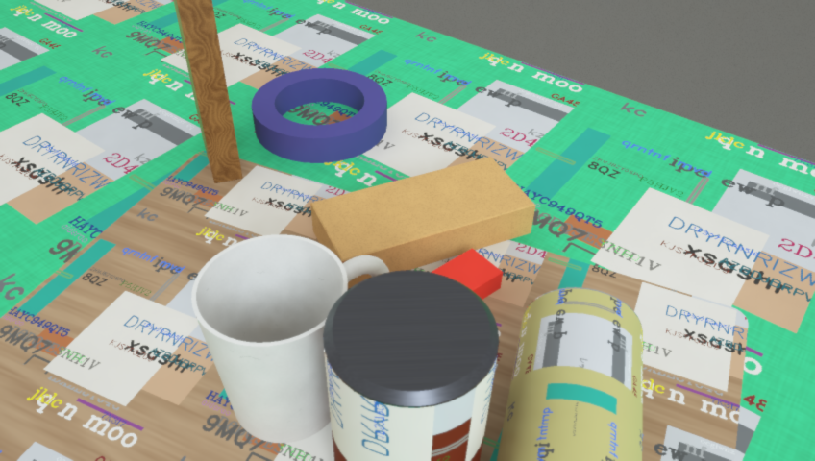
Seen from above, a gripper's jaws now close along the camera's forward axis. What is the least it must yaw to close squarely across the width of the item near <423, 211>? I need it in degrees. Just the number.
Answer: 24
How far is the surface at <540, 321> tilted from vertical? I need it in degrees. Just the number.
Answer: 44
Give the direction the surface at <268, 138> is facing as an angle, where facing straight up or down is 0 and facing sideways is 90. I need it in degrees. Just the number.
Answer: 90
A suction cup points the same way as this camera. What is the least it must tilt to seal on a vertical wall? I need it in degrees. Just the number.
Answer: 41
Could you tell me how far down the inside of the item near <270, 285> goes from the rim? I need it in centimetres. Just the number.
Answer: 8.2
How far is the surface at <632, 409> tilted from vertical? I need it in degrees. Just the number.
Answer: 41
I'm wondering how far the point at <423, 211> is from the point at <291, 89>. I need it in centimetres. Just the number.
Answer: 20.9
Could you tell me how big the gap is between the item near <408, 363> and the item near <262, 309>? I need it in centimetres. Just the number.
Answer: 0.5
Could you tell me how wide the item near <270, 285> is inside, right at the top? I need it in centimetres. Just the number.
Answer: 7.0
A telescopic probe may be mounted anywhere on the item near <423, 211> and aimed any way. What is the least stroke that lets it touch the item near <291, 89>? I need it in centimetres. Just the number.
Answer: 7.4
